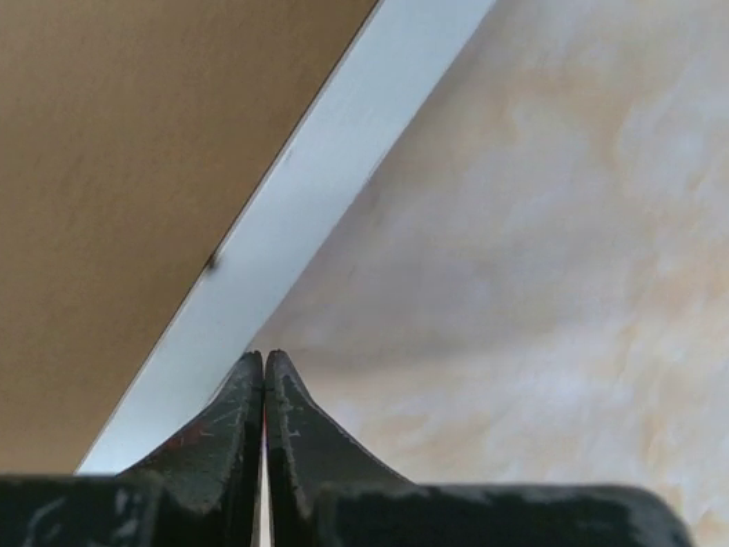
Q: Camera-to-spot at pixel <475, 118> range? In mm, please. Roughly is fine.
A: Depth: 150 millimeters.
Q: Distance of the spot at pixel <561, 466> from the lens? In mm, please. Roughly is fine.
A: Somewhere near 205 millimeters.
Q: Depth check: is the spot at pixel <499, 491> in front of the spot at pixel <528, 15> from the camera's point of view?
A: yes
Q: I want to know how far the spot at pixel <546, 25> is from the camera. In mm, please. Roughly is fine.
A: It's roughly 144 millimeters from the lens.
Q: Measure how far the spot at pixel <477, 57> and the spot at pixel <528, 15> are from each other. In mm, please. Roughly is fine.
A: About 14 millimeters, straight-line.
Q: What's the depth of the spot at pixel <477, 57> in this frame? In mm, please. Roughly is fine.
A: Around 144 millimeters.
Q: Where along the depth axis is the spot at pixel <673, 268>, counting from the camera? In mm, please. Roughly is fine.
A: The depth is 181 millimeters.
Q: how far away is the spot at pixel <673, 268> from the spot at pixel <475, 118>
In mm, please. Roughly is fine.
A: Straight line: 76 millimeters.
